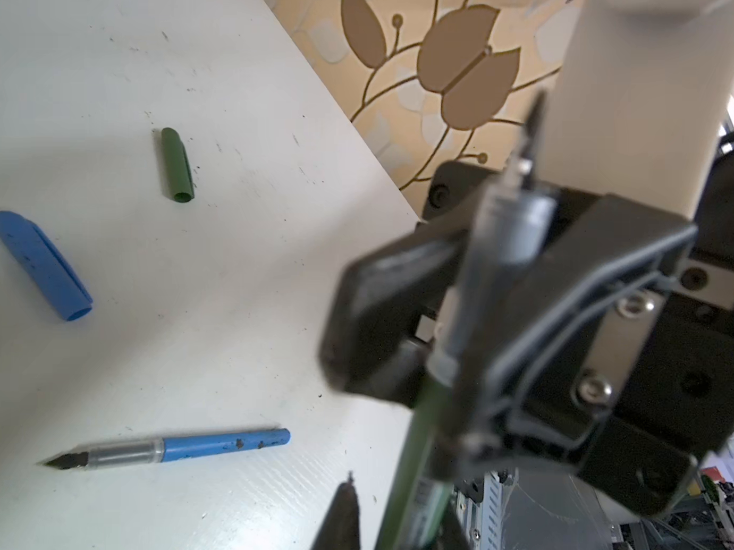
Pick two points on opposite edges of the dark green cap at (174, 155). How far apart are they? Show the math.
Actual span ~ 5.9 cm
Edges: (170, 128), (183, 202)
Apparent span = sqrt((183 - 170)**2 + (202 - 128)**2) = 75 px
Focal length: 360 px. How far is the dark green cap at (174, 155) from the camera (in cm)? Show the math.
Distance = focal length * actual span / apparent span = 360 * 5.9 / 75 = 28.3 cm
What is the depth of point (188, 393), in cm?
21.7
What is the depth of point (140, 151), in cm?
25.9
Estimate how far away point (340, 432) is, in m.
0.293
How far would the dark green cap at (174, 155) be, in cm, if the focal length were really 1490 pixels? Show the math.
Distance = focal length * actual span / apparent span = 1490 * 5.9 / 75 = 117.2 cm
